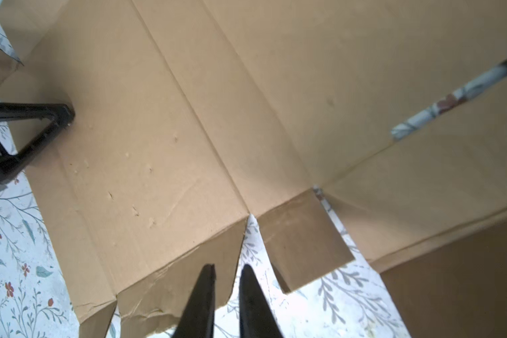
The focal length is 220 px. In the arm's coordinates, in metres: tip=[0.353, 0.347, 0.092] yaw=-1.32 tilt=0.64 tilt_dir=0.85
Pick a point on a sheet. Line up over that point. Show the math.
Sheet: at (195, 92)
Where the gripper would land: (259, 234)
Offset right in the image ≈ -0.053 m
Offset up in the image ≈ 0.097 m
Image right, in the arm's axes = (cos(yaw), sin(yaw)) = (cos(-1.32), sin(-1.32)) = (0.248, -0.969)
Image up, in the arm's axes = (-sin(yaw), cos(yaw)) = (0.969, 0.248)
Move = offset right × image right + offset up × image up = -0.053 × (0.248, -0.969) + 0.097 × (0.969, 0.248) = (0.081, 0.075) m
Target = tip + move = (0.353, 0.347) + (0.081, 0.075) = (0.434, 0.422) m
Length of the move = √(0.081² + 0.075²) = 0.110 m
Lined up to begin with (within 0.02 m)? 0.110 ≥ 0.02, so no
